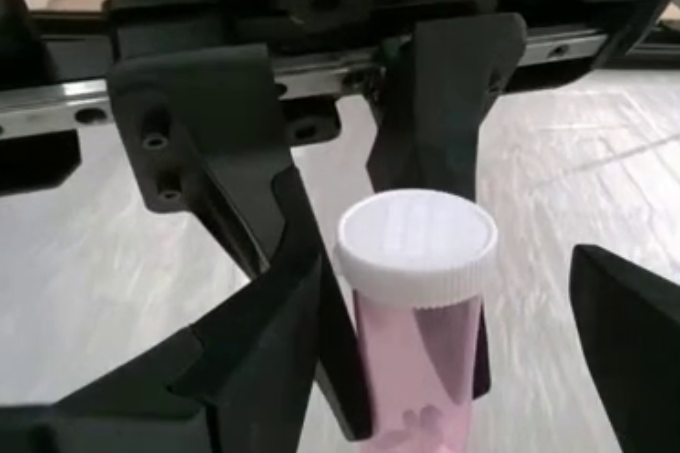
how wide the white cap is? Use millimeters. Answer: 24 millimeters
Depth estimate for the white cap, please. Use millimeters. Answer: 95 millimeters
